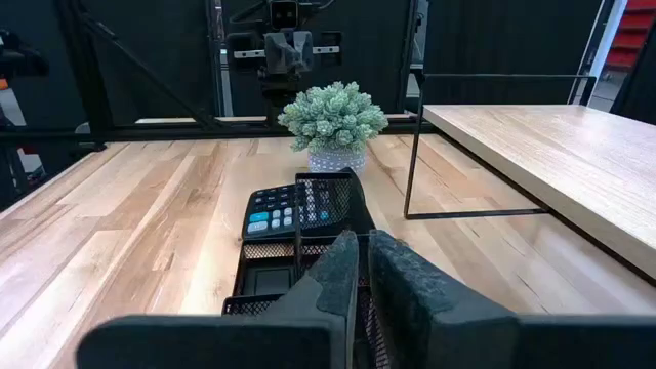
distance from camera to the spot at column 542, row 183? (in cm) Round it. 19 cm.
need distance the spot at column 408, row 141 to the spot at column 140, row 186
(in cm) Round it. 51 cm.
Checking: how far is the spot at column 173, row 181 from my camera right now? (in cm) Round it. 52 cm.
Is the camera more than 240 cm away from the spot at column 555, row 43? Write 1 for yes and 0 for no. 0
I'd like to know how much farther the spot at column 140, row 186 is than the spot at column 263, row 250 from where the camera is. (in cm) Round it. 14 cm.
